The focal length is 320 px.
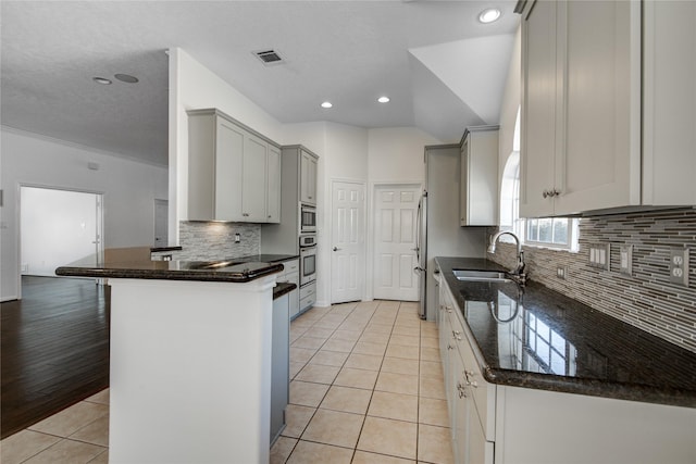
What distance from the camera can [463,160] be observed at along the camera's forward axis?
3752mm

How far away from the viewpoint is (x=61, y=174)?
575 cm

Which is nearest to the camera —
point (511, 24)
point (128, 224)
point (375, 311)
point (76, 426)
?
point (76, 426)

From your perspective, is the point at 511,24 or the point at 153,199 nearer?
the point at 511,24

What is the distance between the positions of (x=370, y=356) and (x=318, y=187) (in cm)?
280

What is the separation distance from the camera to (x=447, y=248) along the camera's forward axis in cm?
420

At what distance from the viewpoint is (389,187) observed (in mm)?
5434

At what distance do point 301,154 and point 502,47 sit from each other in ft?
8.81

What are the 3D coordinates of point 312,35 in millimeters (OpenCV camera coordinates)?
(-306, -1706, 2758)

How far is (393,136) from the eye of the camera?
5.32m

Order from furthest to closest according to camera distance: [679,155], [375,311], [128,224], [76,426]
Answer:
1. [128,224]
2. [375,311]
3. [76,426]
4. [679,155]

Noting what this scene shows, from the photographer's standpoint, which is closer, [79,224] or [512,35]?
[512,35]

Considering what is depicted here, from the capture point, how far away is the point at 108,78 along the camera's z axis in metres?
3.55

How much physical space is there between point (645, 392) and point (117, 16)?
3.66 meters

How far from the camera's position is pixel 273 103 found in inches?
170

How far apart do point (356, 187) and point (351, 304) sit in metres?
1.92

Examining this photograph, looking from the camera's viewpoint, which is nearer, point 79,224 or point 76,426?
point 76,426

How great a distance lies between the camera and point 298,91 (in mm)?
3922

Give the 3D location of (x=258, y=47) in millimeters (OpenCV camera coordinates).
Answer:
(-831, -1713, 2947)

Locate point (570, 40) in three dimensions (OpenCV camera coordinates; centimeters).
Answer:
(74, -63, 105)

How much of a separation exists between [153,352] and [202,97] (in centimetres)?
279

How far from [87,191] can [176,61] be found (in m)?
4.76

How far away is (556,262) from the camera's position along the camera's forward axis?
6.23 feet
